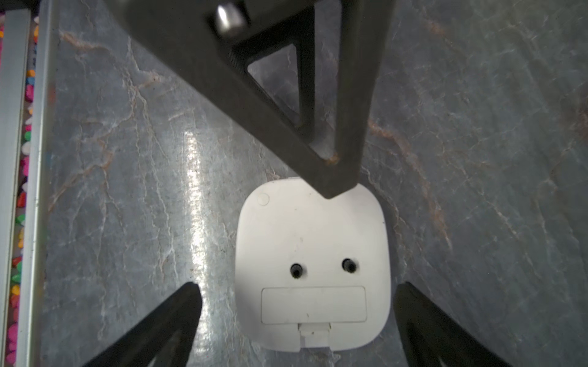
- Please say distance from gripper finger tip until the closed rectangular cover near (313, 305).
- Roughly 23 mm
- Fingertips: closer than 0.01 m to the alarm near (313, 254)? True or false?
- False
